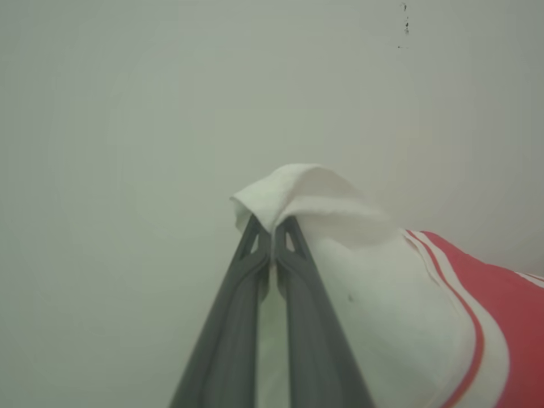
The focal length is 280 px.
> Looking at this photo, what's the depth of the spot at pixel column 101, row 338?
Approx. 13.3 in.
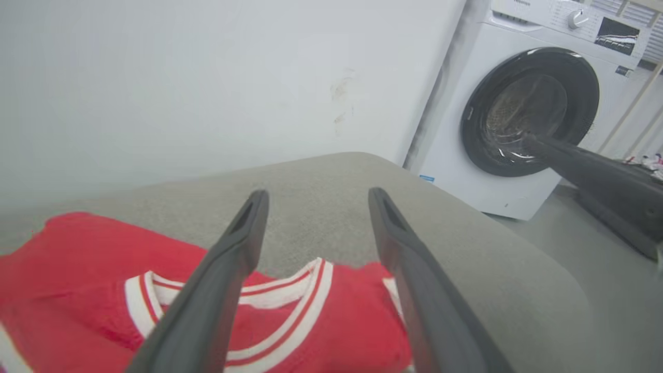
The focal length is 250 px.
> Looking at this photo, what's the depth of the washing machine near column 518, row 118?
Approx. 46.5 in.
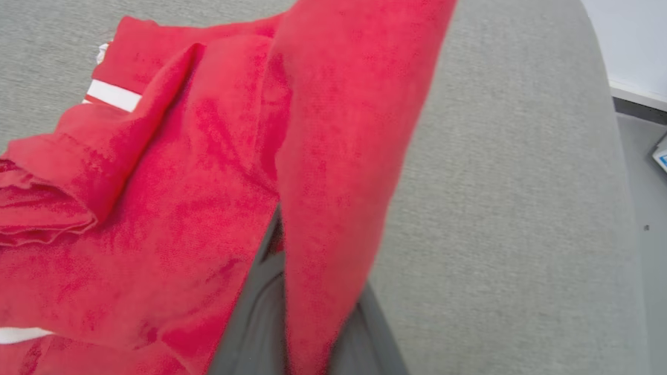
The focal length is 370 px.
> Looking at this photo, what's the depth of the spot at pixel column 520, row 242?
Approx. 9.7 in.
